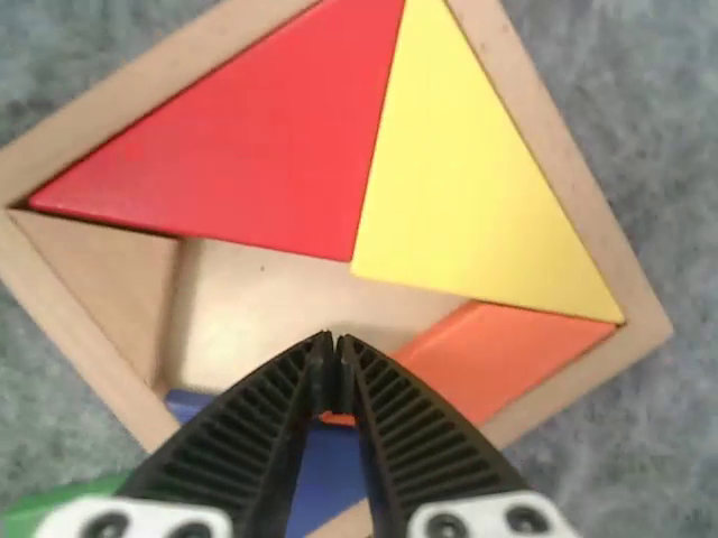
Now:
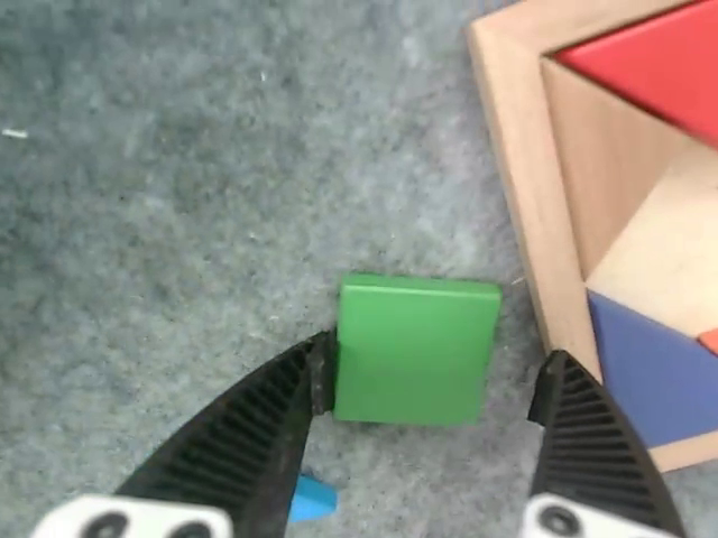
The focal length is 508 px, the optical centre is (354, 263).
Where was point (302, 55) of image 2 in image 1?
out of view
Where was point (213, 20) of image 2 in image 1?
out of view
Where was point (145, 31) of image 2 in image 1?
out of view
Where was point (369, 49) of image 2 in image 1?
out of view
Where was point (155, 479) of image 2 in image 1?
on the gripper
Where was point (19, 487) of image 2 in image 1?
out of view
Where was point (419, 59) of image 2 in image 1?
out of view
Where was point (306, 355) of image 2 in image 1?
on the gripper
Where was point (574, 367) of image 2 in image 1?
on the gripper
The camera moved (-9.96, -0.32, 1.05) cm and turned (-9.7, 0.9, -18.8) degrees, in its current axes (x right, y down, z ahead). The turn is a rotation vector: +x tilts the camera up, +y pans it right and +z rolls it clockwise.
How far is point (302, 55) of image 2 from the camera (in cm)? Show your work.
Same point in image 1: out of view, so can't triangulate
Depth by eye ~ 10.4 cm
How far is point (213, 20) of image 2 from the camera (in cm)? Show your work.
Same point in image 1: out of view, so can't triangulate
Depth by eye ~ 10.1 cm
